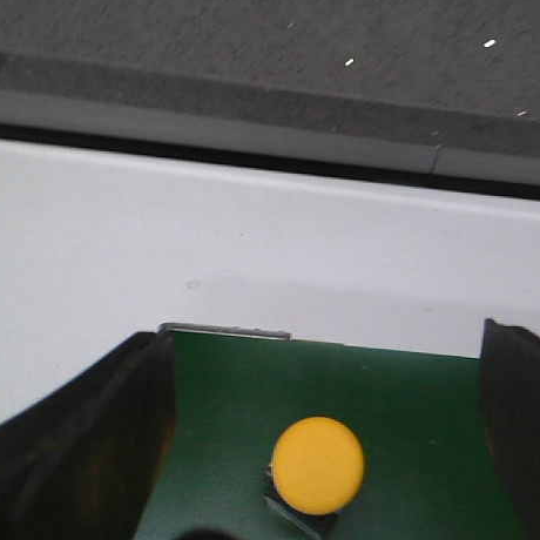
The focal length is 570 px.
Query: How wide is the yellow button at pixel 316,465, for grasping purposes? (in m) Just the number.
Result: 0.038
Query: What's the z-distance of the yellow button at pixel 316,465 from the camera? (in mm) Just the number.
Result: 235
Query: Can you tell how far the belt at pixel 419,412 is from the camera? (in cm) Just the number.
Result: 32.5
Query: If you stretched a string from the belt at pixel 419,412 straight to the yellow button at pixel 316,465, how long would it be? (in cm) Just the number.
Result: 10.6
